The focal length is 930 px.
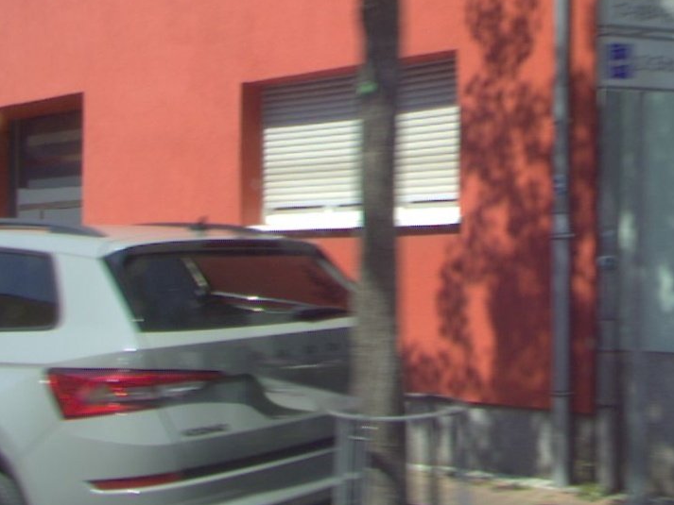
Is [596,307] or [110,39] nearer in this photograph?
[596,307]

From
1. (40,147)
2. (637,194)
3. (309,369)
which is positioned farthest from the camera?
(40,147)

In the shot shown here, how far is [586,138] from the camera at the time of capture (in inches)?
230

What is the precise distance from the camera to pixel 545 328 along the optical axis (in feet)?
19.8

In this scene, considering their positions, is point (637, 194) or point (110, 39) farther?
point (110, 39)

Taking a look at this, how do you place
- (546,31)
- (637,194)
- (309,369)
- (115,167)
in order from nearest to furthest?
(309,369), (637,194), (546,31), (115,167)

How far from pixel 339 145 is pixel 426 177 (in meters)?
1.19

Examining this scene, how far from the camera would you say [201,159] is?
28.2 feet

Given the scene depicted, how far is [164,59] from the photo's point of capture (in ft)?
29.6

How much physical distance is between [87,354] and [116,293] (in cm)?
24

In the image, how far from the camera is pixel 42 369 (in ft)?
12.3

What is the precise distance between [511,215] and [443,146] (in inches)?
37.6

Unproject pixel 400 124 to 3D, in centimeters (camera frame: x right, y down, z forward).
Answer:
(22, -41, 317)

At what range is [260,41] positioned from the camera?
8.12 meters

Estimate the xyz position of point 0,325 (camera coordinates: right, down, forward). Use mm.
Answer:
(-1244, 270, 3964)

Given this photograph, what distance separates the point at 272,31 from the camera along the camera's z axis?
801cm

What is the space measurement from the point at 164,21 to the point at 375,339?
6499mm

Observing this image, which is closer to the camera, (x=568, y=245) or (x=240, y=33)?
(x=568, y=245)

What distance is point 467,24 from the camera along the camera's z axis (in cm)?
660

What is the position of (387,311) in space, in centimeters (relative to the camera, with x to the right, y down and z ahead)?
(17, 19, 317)

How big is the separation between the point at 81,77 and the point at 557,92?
555cm

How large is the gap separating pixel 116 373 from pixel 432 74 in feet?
13.3

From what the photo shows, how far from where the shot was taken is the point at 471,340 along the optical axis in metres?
6.47
